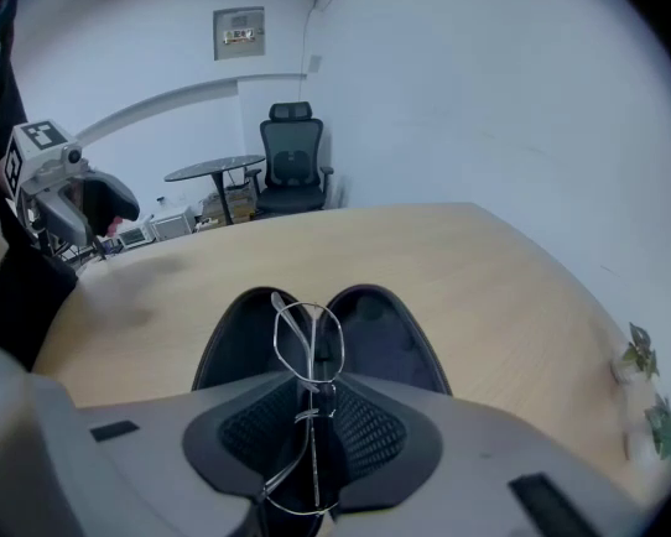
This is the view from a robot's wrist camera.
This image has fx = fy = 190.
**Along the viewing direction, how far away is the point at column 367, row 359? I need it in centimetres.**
roughly 13 centimetres

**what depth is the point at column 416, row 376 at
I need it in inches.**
roughly 4 inches

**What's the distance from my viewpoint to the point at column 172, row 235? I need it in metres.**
roughly 1.62 metres

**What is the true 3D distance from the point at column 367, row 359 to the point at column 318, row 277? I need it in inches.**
roughly 4 inches

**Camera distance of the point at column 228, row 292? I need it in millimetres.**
roughly 187 millimetres

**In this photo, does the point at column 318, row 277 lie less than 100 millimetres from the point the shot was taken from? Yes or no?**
no

